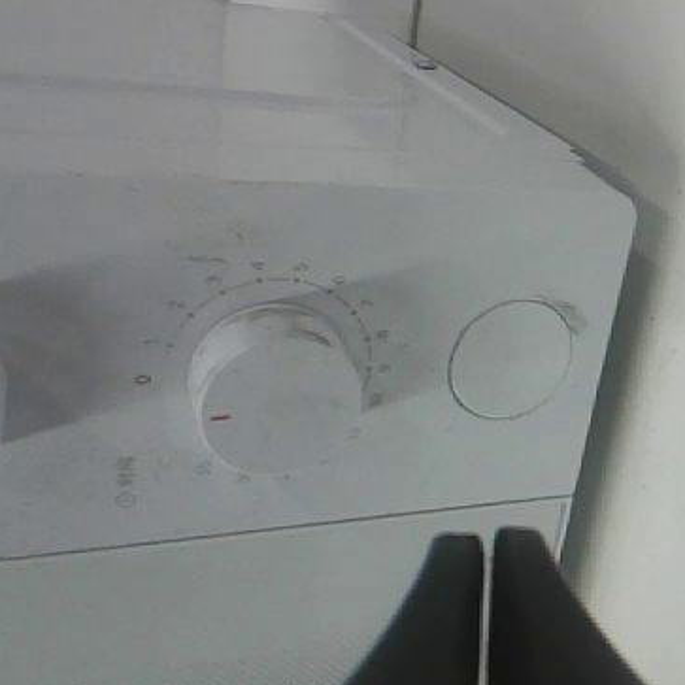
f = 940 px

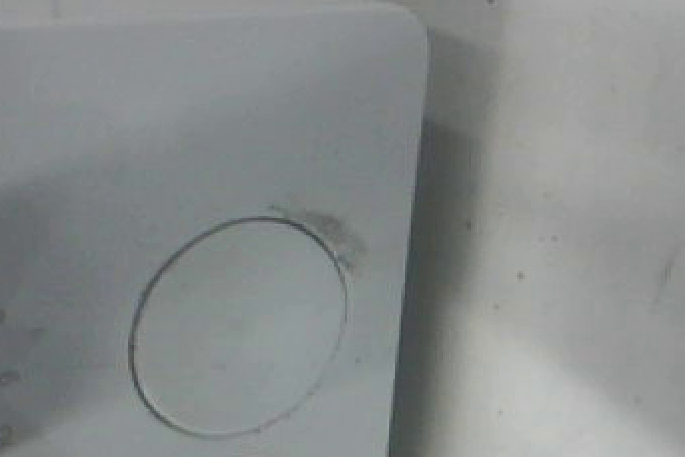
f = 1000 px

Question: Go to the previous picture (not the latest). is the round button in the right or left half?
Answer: right

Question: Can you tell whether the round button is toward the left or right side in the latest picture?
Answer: left

